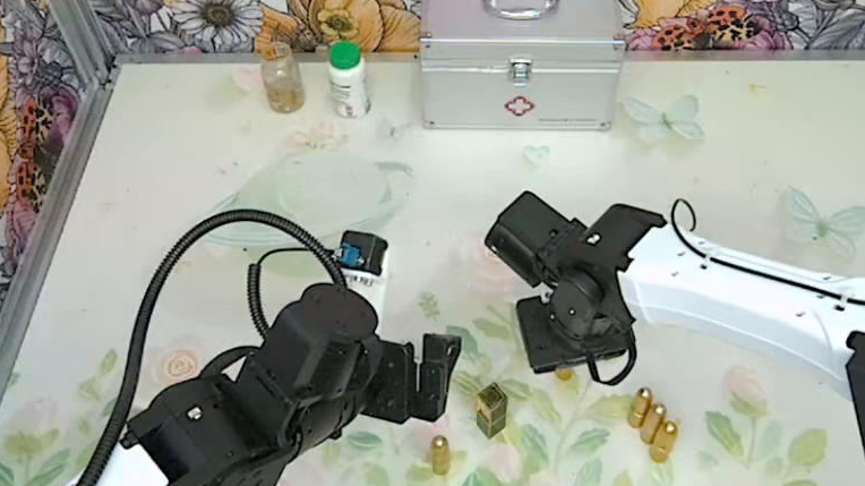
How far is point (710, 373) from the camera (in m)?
0.939
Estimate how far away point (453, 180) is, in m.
1.117
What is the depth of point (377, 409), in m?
0.690
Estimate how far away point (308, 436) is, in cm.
59.9
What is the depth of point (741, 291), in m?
0.562
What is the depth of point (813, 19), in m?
1.243
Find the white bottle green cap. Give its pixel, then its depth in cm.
(347, 73), 111.9 cm
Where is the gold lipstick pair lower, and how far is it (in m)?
(659, 436), 0.847 m
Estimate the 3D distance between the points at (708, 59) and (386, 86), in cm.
48.2
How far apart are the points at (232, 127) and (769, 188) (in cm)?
71.1
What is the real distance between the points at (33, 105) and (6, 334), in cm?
29.0
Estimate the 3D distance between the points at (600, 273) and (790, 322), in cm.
14.7
